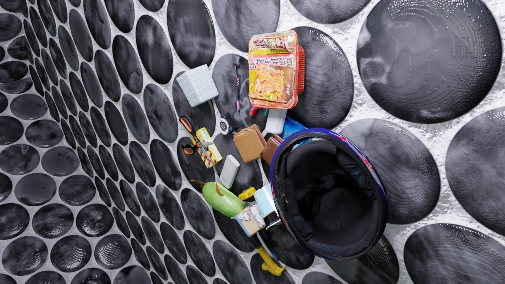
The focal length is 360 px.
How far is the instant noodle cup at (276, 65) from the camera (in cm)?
90.7
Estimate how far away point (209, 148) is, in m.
1.361
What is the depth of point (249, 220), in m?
1.177
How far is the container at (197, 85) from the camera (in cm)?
120.9
